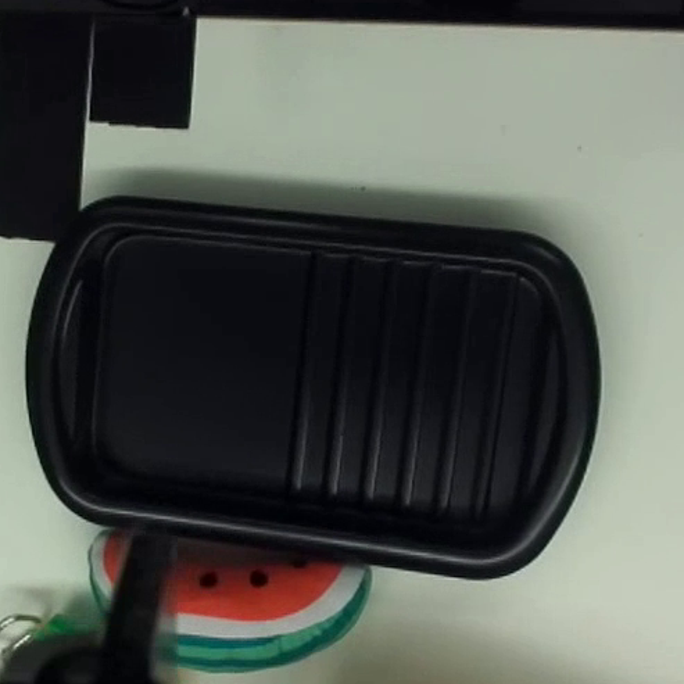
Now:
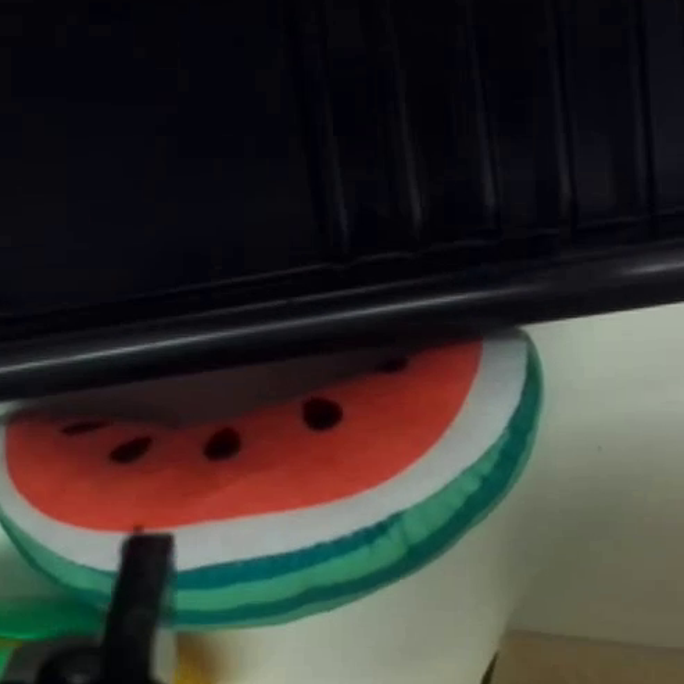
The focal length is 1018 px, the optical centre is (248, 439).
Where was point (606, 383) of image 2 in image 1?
[407, 599]
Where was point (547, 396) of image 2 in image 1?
[369, 600]
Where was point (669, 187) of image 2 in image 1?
[453, 516]
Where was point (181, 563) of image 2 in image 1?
[174, 628]
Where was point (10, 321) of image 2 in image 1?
[123, 484]
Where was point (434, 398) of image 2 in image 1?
[312, 586]
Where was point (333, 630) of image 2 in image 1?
out of view
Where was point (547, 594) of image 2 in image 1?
out of view
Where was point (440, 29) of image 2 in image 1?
[365, 412]
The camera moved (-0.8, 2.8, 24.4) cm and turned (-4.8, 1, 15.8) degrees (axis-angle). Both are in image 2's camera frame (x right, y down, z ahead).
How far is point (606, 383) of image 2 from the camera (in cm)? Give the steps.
Same point in image 1: (407, 599)
Lens distortion: small
Corrected for the turn = (407, 599) rotated by (4.8, -1, -15.8) degrees = (413, 467)
Shift in x = 413 − 606 = -193 px
Pixels from centre = 413 − 248 = 165 px
Depth = (focal length × move right − pixels from centre × move ahead) / shift = (1018 × (-0.8) − 165 × 24.4) / (-193) = (-814.4 − 4026) / (-193) = -4840.4 / (-193) = 25.1 cm
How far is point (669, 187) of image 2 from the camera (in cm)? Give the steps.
Same point in image 1: (453, 516)
Lens distortion: small
Corrected for the turn = (453, 516) rotated by (4.8, -1, -15.8) degrees = (436, 376)
Shift in x = 436 − 669 = -233 px
Pixels from centre = 436 − 248 = 188 px
Depth = (focal length × move right − pixels from centre × move ahead) / shift = (1018 × (-0.8) − 188 × 24.4) / (-233) = (-814.4 − 4587.2) / (-233) = -5401.6 / (-233) = 23.2 cm
